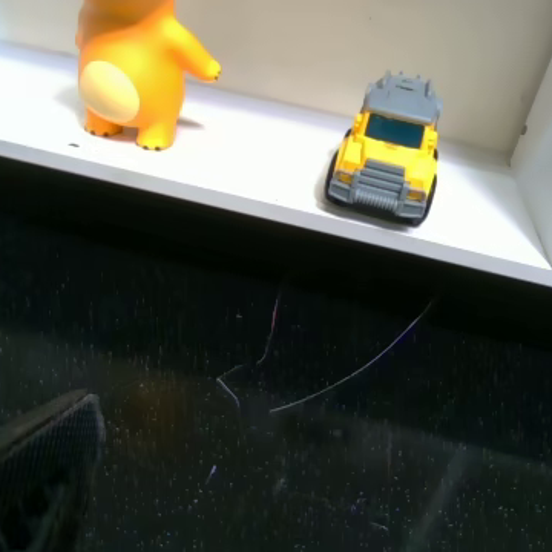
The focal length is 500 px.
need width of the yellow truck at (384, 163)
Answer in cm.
5.2 centimetres
